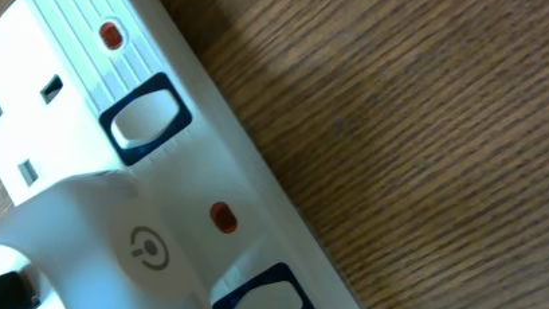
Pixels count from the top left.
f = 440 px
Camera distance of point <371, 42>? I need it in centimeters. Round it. about 11cm
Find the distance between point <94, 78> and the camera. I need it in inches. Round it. about 4in
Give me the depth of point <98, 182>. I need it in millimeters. about 83mm
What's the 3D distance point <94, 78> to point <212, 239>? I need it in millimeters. about 51mm
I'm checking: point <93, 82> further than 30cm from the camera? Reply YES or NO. NO
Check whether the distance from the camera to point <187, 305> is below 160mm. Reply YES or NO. YES
